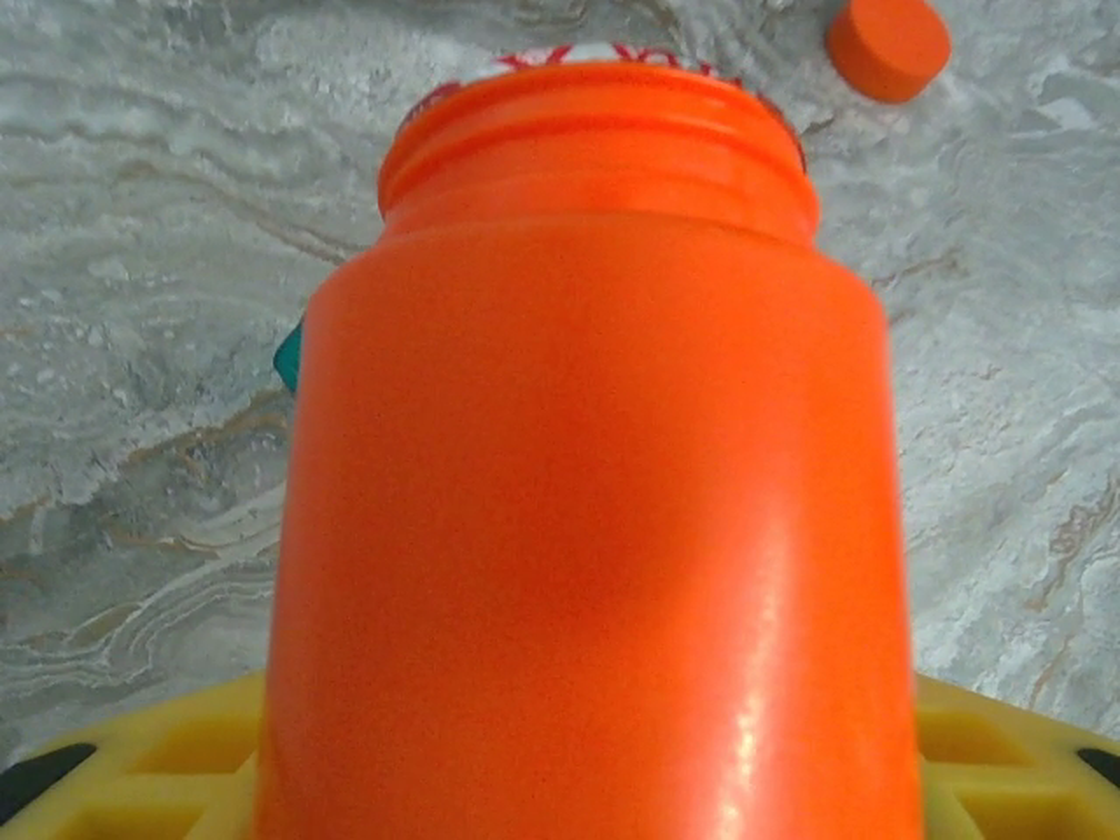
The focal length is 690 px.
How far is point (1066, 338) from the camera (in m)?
0.288
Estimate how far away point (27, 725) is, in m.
0.160
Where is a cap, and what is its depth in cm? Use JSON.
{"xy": [888, 42], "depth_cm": 29.1}
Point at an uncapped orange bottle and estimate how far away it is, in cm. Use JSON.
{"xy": [595, 527], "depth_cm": 5.0}
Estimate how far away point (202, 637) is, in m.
0.174
